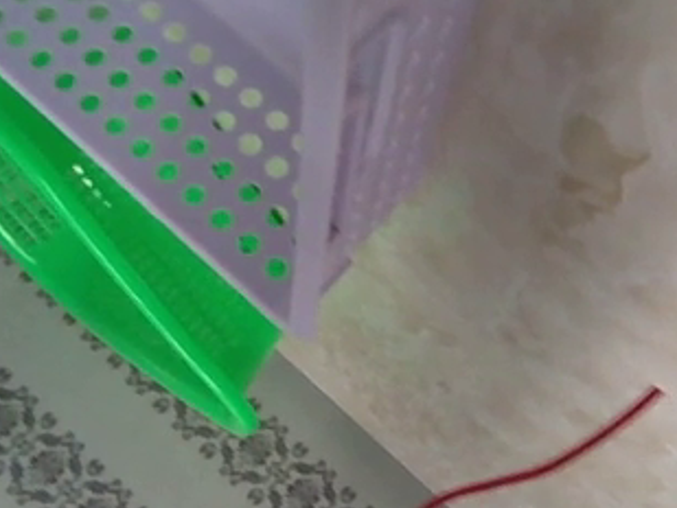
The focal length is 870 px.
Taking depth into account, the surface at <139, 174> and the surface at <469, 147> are 12.9 centimetres apart.
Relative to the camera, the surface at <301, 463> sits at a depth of 79.1 centimetres.
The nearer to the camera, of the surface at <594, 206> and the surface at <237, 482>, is the surface at <594, 206>.
